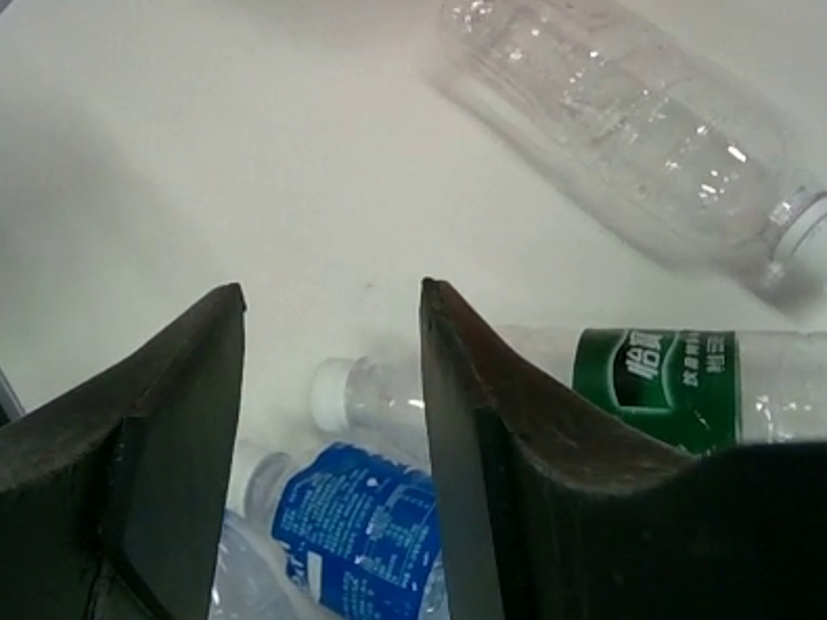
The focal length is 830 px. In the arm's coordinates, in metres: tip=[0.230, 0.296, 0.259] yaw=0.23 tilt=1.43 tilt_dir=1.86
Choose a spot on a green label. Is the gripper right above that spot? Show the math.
Green label: pixel (664, 382)
Spot straight below the gripper: (587, 515)
Gap right in the image ≈ 0.043 m
Gap up in the image ≈ 0.030 m
Image right, in the arm's axes = (cos(yaw), sin(yaw)) = (cos(0.23), sin(0.23)) = (0.974, 0.228)
Image up, in the arm's axes = (-sin(yaw), cos(yaw)) = (-0.228, 0.974)
Move = gap right × image right + gap up × image up = 0.043 × (0.974, 0.228) + 0.030 × (-0.228, 0.974) = (0.035, 0.039) m
Goal = tip + move = (0.230, 0.296) + (0.035, 0.039) = (0.265, 0.335) m
Length of the move = √(0.035² + 0.039²) = 0.052 m
Lined up (within 0.02 m)? 0.052 ≥ 0.02, so no
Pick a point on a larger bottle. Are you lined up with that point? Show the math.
Larger bottle: pixel (629, 120)
Spot straight below the gripper: (587, 515)
Gap right in the image ≈ 0.049 m
Gap up in the image ≈ 0.162 m
Image right, in the arm's axes = (cos(yaw), sin(yaw)) = (cos(0.23), sin(0.23)) = (0.974, 0.228)
Image up, in the arm's axes = (-sin(yaw), cos(yaw)) = (-0.228, 0.974)
Move = gap right × image right + gap up × image up = 0.049 × (0.974, 0.228) + 0.162 × (-0.228, 0.974) = (0.011, 0.169) m
Goal = tip + move = (0.230, 0.296) + (0.011, 0.169) = (0.241, 0.465) m
Length of the move = √(0.011² + 0.169²) = 0.169 m
Lined up (within 0.02 m)? 0.169 ≥ 0.02, so no
